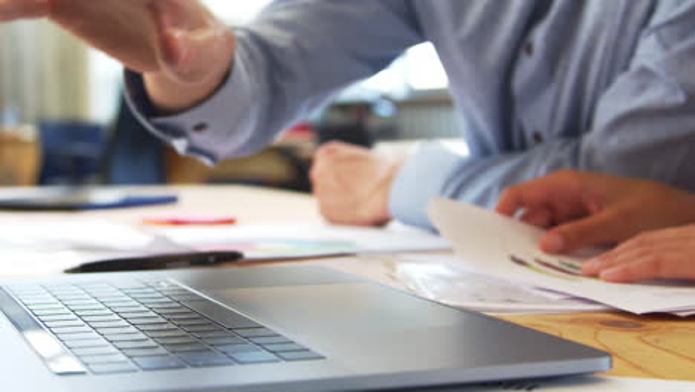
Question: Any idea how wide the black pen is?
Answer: 1.0 cm

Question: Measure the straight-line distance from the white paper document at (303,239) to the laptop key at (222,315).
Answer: 42.2 cm

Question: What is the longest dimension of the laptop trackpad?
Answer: 14.4 cm

